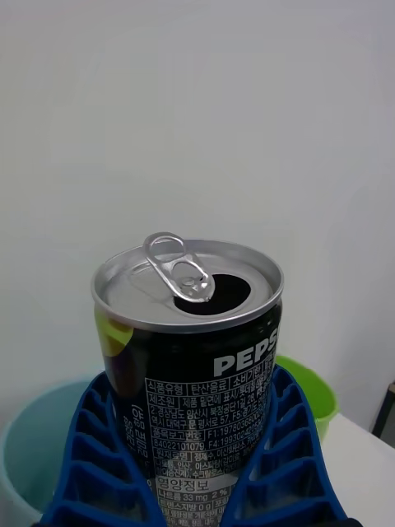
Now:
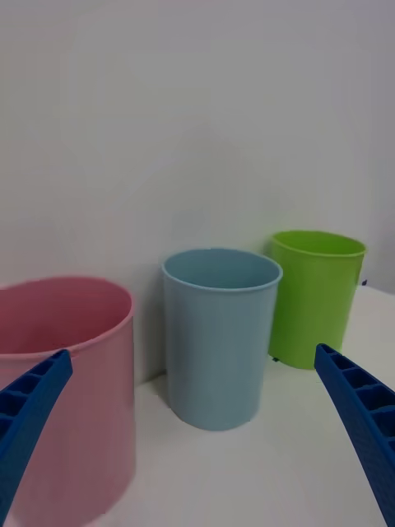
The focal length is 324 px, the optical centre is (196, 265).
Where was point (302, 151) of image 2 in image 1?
[271, 252]
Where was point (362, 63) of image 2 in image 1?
[353, 161]
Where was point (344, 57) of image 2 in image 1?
[334, 150]
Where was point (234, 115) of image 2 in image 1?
[183, 197]
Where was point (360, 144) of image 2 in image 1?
[339, 248]
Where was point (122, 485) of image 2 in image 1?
out of view
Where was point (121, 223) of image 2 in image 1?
out of view
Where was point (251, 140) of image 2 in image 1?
[203, 232]
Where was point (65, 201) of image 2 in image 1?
out of view
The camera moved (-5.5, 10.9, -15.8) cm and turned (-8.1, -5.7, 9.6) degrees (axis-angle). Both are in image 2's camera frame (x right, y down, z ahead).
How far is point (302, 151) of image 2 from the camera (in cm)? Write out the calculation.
Same point in image 1: (271, 252)
Lens distortion: small
Corrected for the turn = (271, 252) rotated by (8.1, 5.7, -9.6) degrees = (300, 189)
Parallax in y = 189 - 151 = 38 px
Pixels from centre = 189 - 265 = -76 px
Depth = (focal length * move down - pixels from centre * move ahead) / parallax = (324 * 10.9 - (-76) * (-15.8)) / 38 = (3531.6 - 1200.8) / 38 = 2330.8 / 38 = 61.3 cm
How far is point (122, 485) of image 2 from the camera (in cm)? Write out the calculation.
Same point in image 1: out of view, so can't triangulate
Depth by eye ~ 36.6 cm
